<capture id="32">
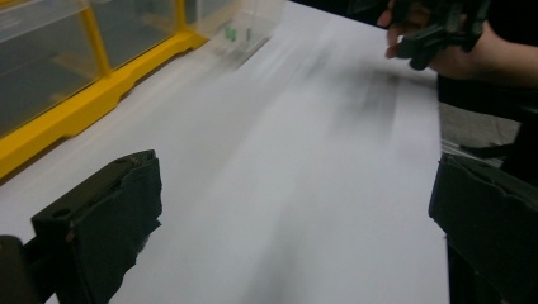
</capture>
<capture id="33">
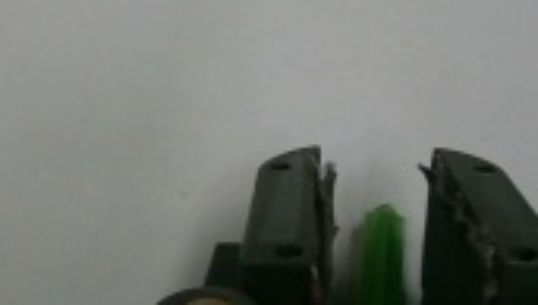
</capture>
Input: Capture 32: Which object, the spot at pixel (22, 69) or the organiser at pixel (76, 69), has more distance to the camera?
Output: The organiser at pixel (76, 69)
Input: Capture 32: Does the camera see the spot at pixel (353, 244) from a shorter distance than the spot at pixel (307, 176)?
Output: Yes
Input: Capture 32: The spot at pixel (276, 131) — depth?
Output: Around 0.286 meters
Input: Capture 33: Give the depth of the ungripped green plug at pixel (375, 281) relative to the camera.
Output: Around 0.101 meters
